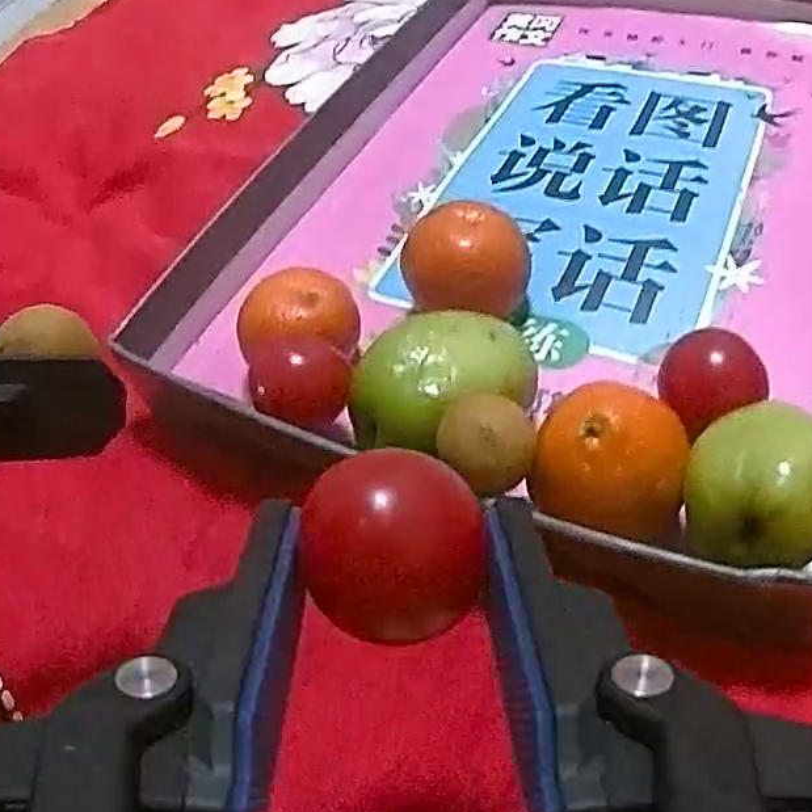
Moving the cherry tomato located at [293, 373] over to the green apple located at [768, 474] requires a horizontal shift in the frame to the right.
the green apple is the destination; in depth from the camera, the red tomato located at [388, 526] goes farther
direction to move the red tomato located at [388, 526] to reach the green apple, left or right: right
